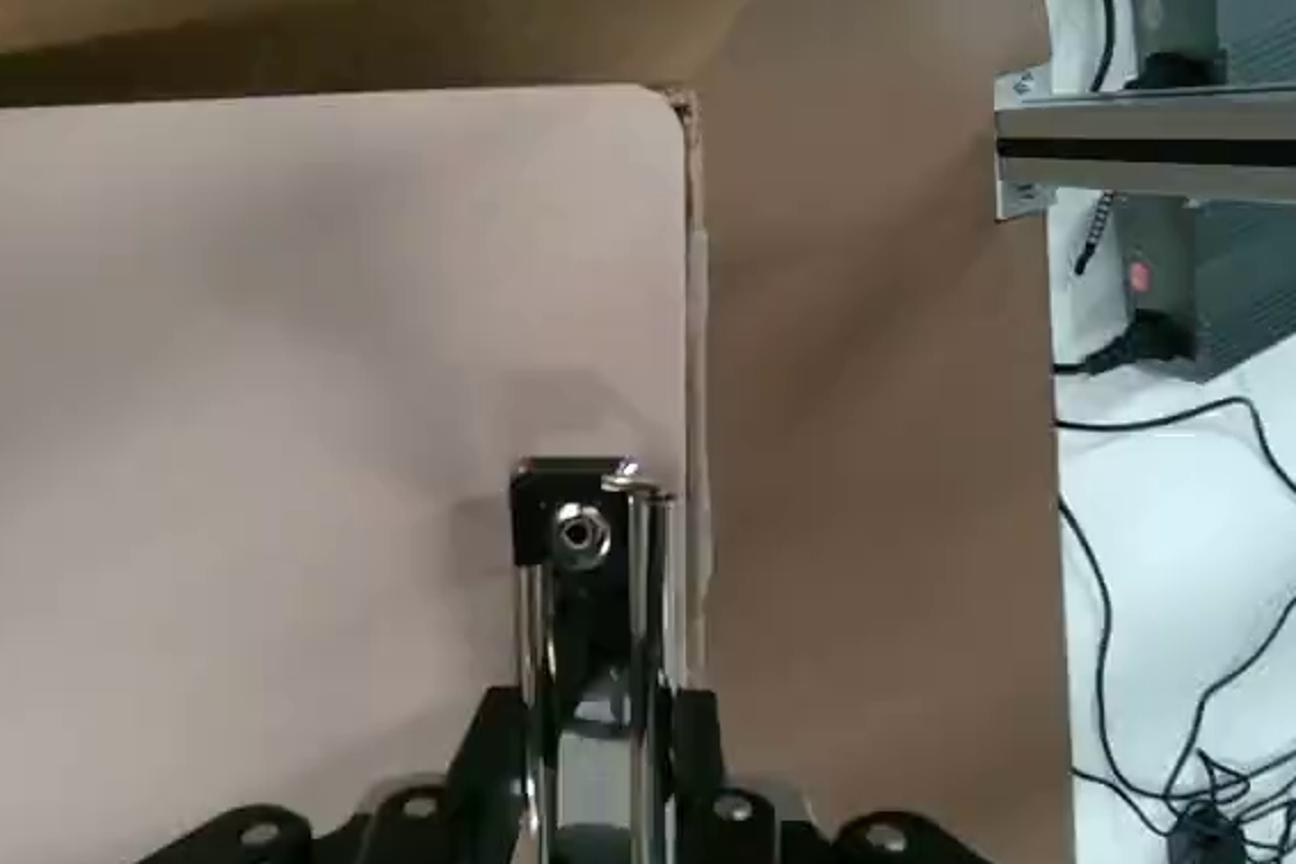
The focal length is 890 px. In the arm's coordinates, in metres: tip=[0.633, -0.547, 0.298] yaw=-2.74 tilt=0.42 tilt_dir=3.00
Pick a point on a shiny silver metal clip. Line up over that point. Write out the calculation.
Shiny silver metal clip: pixel (593, 709)
Where the gripper would land: (603, 736)
Gap right in the picture ≈ -0.003 m
Gap up in the picture ≈ 0.012 m
Picture right, in the arm's axes = (cos(yaw), sin(yaw)) = (cos(-2.74), sin(-2.74)) = (-0.920, -0.391)
Picture up, in the arm's axes = (-sin(yaw), cos(yaw)) = (0.391, -0.920)
Move = gap right * picture right + gap up * picture up = -0.003 * (-0.920, -0.391) + 0.012 * (0.391, -0.920) = (0.007, -0.010) m
Goal = tip + move = (0.633, -0.547) + (0.007, -0.010) = (0.640, -0.557) m
Distance to move = sqrt(0.007^2 + (-0.010)^2) = 0.012 m
Lined up to begin with (within 0.02 m)? 0.012 < 0.02, so yes
